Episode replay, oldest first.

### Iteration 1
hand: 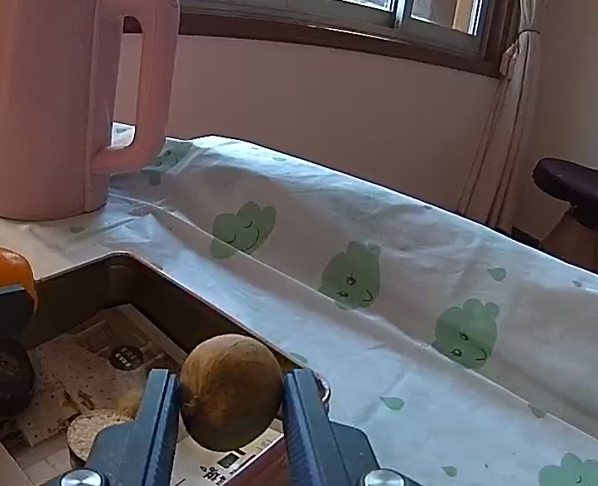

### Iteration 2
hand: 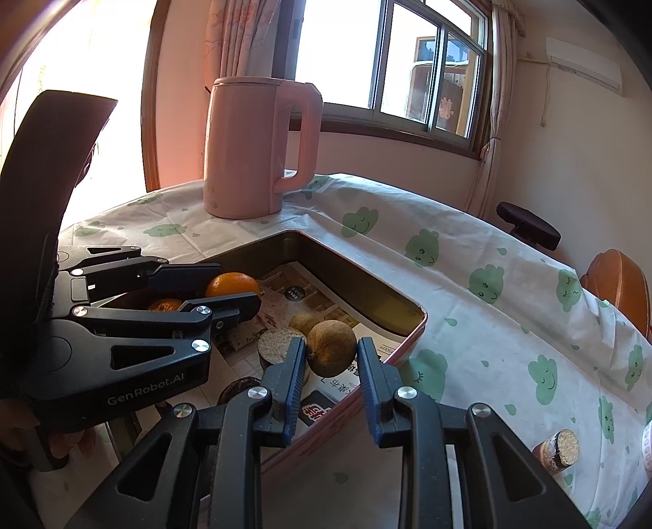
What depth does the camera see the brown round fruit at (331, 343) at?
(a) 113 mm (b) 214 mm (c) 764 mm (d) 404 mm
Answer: (a)
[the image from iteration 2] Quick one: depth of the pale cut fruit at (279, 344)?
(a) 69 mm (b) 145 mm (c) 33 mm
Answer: (b)
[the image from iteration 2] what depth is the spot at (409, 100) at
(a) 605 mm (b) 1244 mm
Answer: (b)
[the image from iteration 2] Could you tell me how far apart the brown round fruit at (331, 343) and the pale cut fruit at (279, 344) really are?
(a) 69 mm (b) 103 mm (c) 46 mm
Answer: (c)
